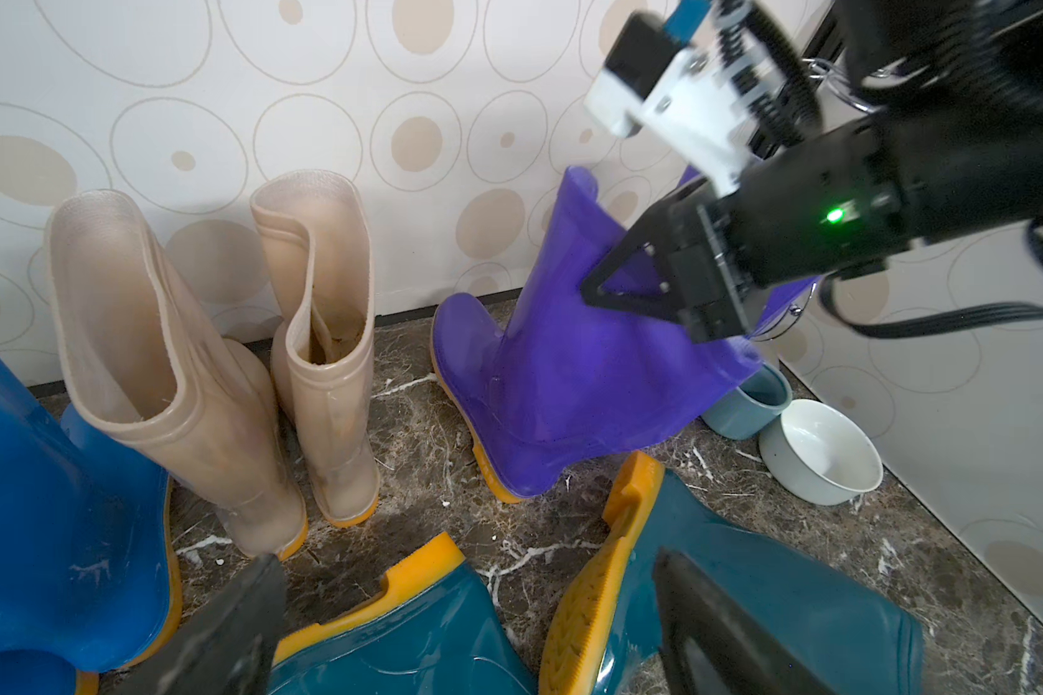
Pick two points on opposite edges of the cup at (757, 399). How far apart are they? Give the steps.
Actual size ≈ 9.9 cm
Edges: (718, 433), (784, 377)
Size in pixels = sqrt((784 - 718)^2 + (433 - 377)^2) = 87 px
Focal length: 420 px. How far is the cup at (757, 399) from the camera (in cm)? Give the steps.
Distance from the camera = focal length * actual size / size in pixels = 420 * 9.9 / 87 = 47.8 cm
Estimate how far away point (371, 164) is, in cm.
45.5
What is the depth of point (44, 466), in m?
0.220
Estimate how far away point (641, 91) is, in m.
0.203
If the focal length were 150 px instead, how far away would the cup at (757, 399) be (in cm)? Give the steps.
Distance from the camera = focal length * actual size / size in pixels = 150 * 9.9 / 87 = 17.1 cm
